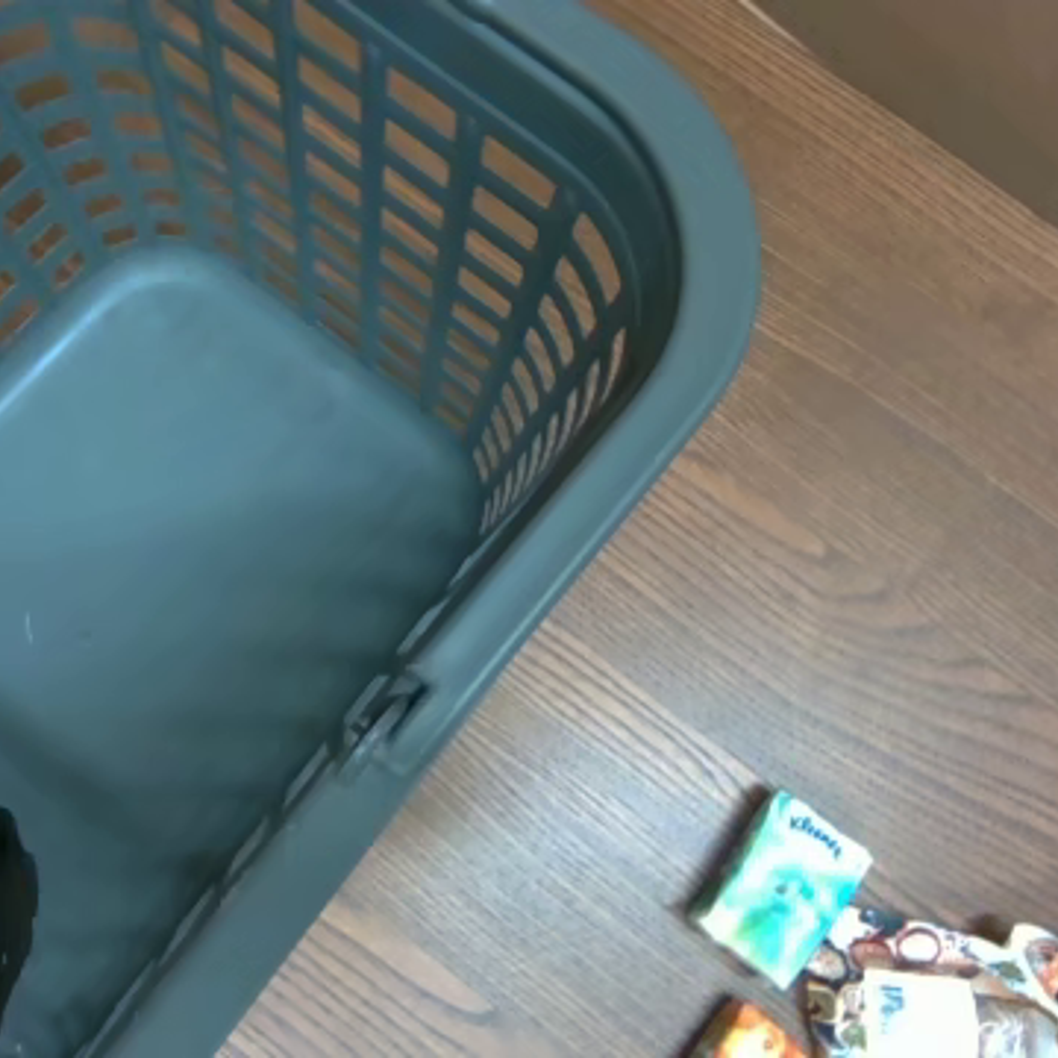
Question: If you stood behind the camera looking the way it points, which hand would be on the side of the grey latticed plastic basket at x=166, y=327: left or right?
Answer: Left

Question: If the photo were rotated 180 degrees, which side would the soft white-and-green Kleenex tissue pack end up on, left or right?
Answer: Left

